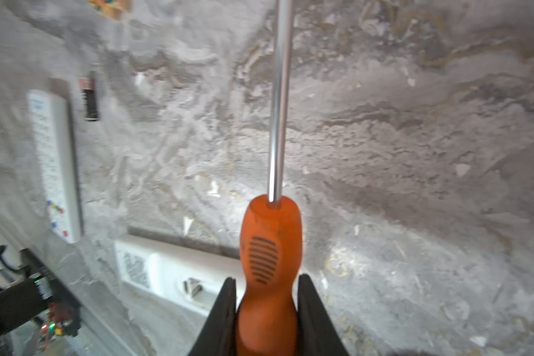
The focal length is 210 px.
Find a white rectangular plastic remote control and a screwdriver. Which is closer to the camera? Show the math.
White rectangular plastic remote control: at (49, 111), depth ≈ 23.5 cm
Screwdriver: at (265, 336), depth ≈ 6.0 cm
Comparison: 6.0 < 23.5
Closer: screwdriver
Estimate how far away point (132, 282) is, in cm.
22.3
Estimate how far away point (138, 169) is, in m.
0.21
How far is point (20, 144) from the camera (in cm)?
34.5
